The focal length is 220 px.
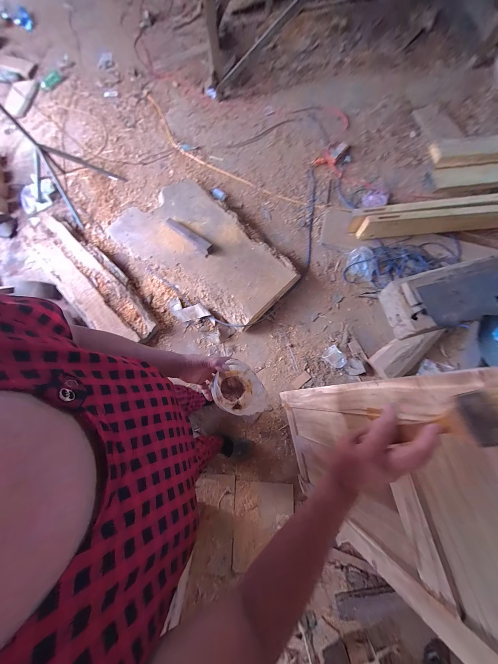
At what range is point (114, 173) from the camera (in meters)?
1.695

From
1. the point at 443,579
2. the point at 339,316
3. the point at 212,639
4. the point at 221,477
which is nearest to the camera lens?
the point at 212,639

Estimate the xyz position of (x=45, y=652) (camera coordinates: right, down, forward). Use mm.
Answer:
(-112, 176, 121)

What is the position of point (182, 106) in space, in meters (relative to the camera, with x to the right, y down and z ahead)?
(-0.610, -2.059, 2.011)

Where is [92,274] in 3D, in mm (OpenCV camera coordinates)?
(-1009, -373, 1420)

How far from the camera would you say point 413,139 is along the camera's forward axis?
1.733 metres

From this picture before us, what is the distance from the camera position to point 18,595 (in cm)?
12.3

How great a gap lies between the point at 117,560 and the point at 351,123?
8.698ft

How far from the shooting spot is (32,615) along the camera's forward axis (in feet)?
0.399

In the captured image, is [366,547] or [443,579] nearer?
[443,579]

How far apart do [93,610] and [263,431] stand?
1.076 metres

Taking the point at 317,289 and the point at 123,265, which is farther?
the point at 123,265

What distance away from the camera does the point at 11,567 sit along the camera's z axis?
0.128 meters

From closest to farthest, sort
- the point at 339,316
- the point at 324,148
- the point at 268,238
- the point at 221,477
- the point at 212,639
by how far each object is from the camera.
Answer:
the point at 212,639
the point at 221,477
the point at 339,316
the point at 268,238
the point at 324,148

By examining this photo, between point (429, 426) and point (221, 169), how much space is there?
1.971m

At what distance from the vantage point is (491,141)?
58.24 inches

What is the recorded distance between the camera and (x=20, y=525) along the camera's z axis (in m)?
0.139

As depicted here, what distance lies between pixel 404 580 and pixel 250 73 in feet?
10.191

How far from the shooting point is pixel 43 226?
5.175 feet

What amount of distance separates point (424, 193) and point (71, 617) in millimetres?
2252

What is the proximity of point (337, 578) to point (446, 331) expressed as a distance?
4.316 ft

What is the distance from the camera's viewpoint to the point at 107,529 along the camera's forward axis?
0.169m
